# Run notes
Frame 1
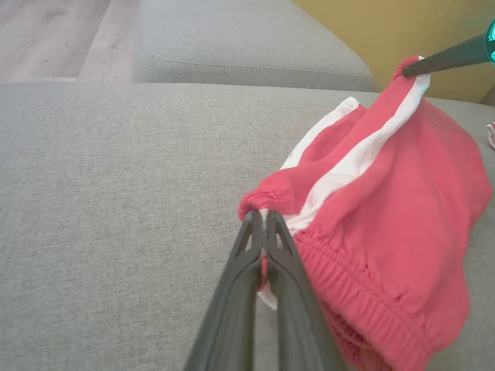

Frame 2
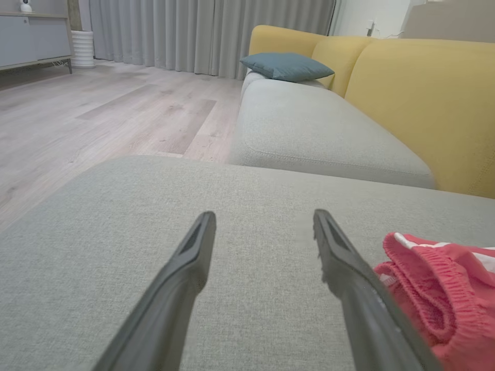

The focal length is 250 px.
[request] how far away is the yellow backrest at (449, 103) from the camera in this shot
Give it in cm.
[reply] 69.1 centimetres.
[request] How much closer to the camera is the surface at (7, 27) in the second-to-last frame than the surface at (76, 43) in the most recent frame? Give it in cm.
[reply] 142.8 centimetres.
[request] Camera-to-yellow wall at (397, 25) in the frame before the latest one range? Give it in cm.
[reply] 59.0 centimetres.
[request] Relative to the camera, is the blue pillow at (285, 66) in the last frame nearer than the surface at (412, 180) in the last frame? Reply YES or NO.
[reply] NO.
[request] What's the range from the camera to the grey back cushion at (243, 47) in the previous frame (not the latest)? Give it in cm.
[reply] 52.3 centimetres.
